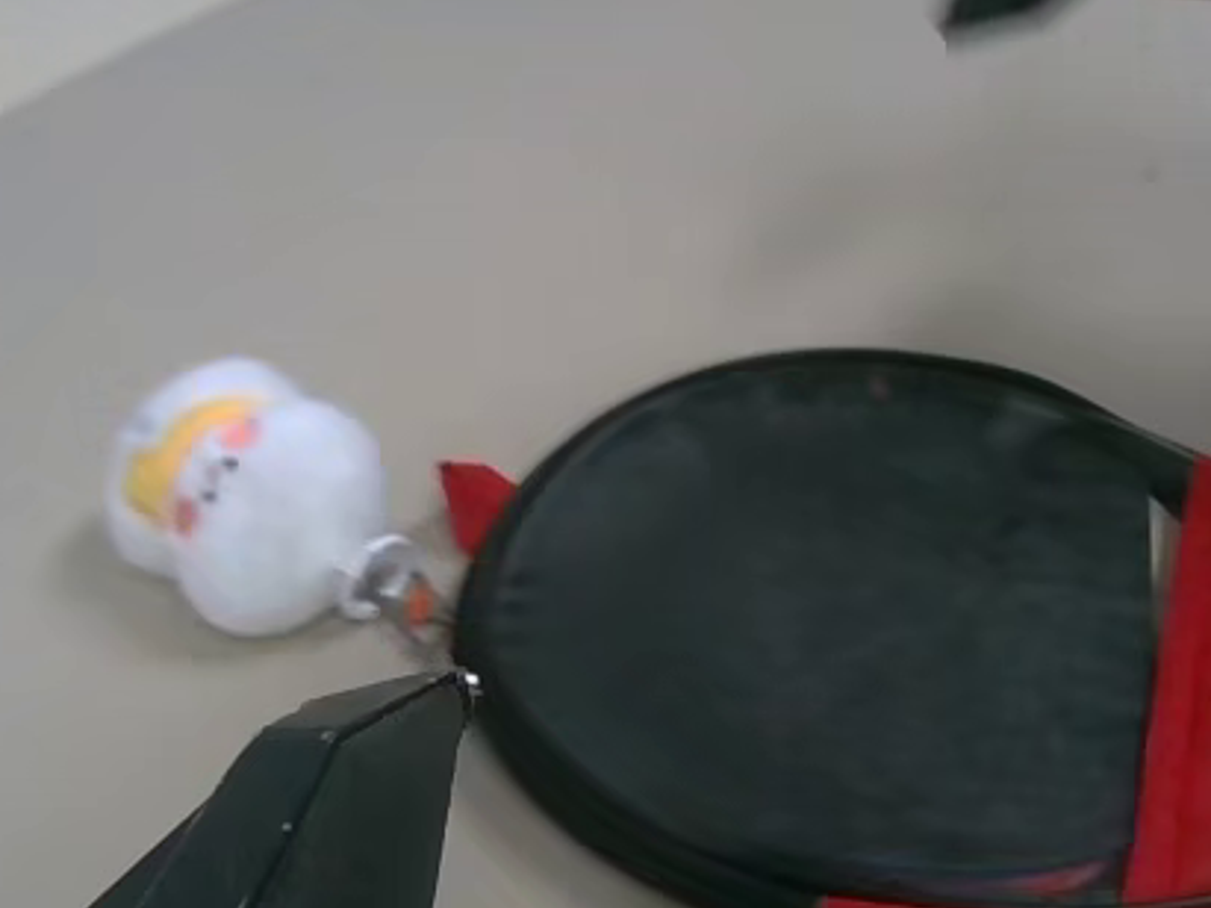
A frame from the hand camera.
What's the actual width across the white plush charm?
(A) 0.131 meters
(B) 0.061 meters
(B) 0.061 meters
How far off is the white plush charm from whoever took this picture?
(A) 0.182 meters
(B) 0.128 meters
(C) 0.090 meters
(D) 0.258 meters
(D) 0.258 meters
